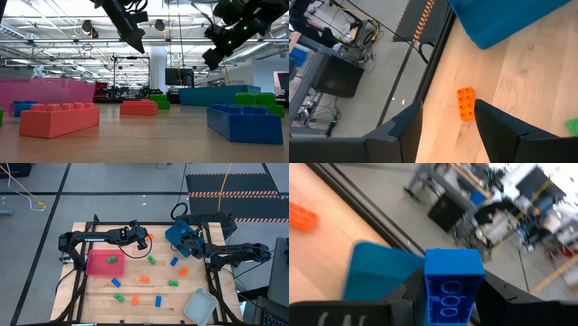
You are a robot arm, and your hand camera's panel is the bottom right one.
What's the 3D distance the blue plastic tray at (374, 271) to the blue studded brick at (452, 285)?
approximately 0.21 m

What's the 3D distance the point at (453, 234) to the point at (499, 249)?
approximately 1.05 m

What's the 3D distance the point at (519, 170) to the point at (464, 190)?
approximately 1.20 m

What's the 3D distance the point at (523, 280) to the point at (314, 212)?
approximately 3.57 m

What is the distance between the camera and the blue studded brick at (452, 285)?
approximately 0.08 m

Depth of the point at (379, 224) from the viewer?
approximately 0.33 m

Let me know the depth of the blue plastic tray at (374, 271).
approximately 0.26 m

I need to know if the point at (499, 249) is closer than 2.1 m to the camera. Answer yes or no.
no

